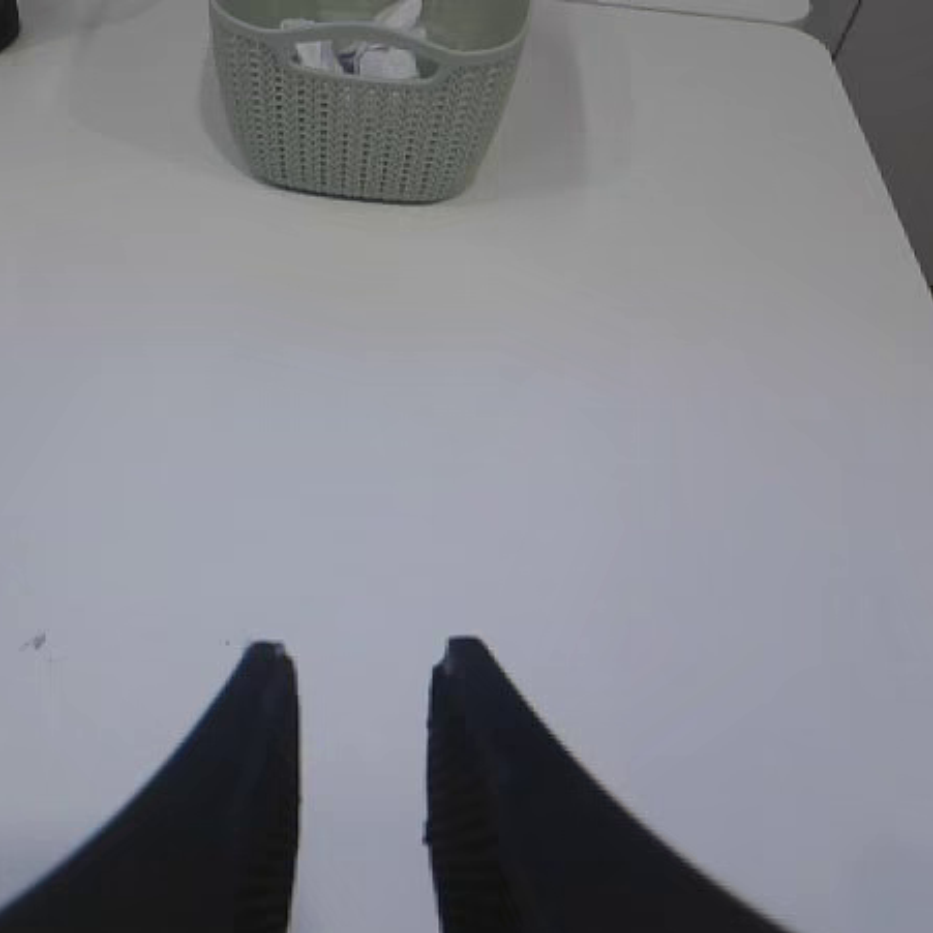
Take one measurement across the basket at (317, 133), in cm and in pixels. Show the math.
Real size ≈ 13.4 cm
Edges: (224, 101), (505, 101)
Size in pixels = 505 − 224 = 281 px
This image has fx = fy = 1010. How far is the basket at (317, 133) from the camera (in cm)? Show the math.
Depth = focal length × real size / size in pixels = 1010 × 13.4 / 281 = 48.2 cm
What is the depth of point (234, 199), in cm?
51.6
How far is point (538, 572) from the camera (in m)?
0.389
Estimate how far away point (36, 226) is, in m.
0.491
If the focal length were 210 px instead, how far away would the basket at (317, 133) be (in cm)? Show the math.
Depth = focal length × real size / size in pixels = 210 × 13.4 / 281 = 10.0 cm
